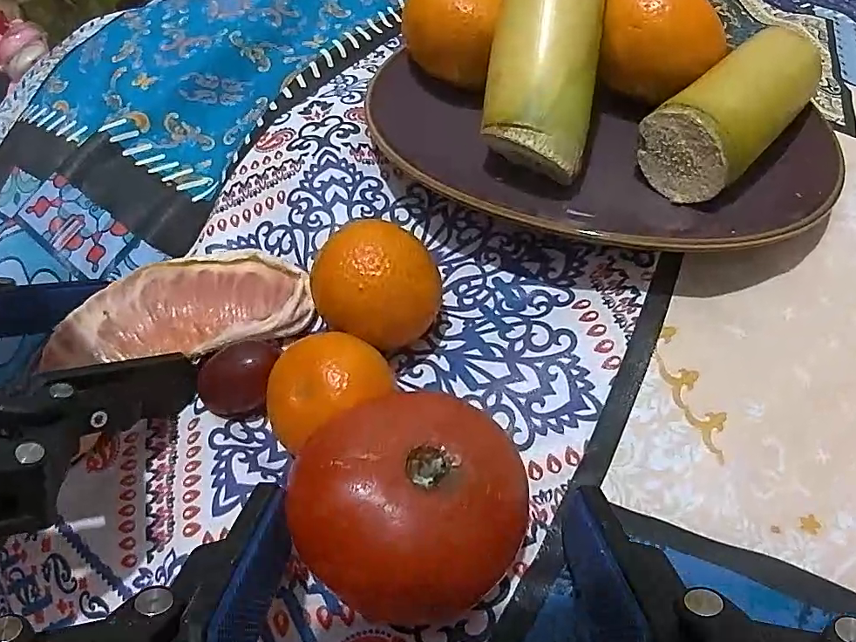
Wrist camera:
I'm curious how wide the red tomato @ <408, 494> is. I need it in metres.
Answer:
0.044 metres
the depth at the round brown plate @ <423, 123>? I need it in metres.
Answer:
0.189 metres
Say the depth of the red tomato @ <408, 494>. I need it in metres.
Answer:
0.091 metres
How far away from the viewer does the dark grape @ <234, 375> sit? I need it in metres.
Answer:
0.142 metres
